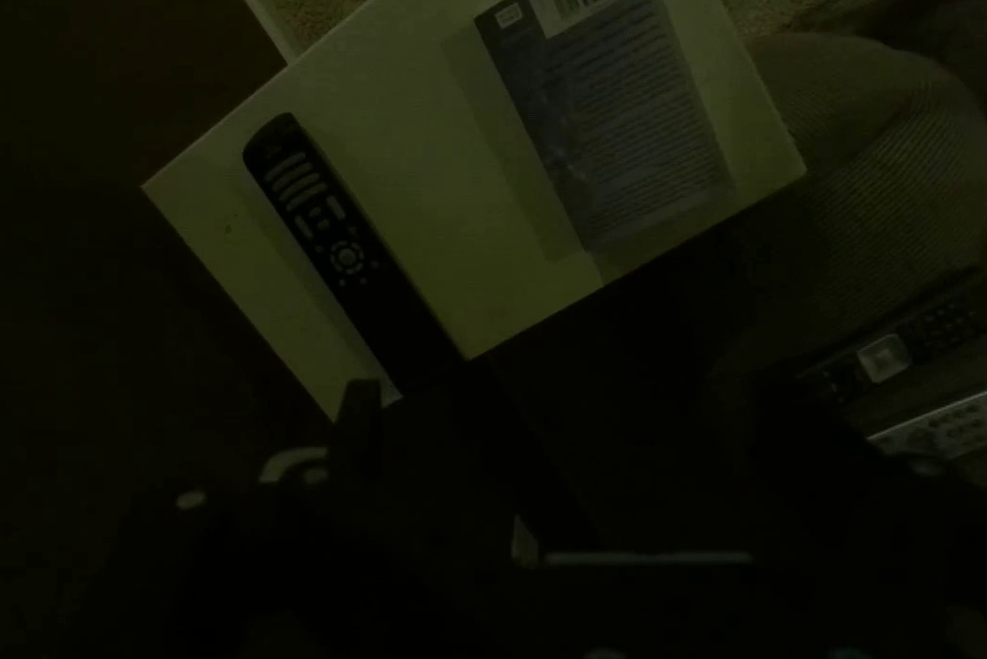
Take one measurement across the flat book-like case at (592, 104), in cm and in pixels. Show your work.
Real size ≈ 10.2 cm
Edge pixels: (528, 133), (686, 63)
Size in the image = √((686 − 528)² + (133 − 63)²) = 173 px
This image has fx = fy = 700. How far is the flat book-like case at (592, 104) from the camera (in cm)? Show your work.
Distance = focal length × real size / size in the image = 700 × 10.2 / 173 = 41.3 cm
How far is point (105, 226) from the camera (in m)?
0.589
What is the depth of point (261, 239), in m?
0.540
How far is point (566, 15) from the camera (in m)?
0.421
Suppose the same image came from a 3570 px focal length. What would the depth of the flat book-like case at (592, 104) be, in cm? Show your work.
Distance = focal length × real size / size in the image = 3570 × 10.2 / 173 = 210.5 cm
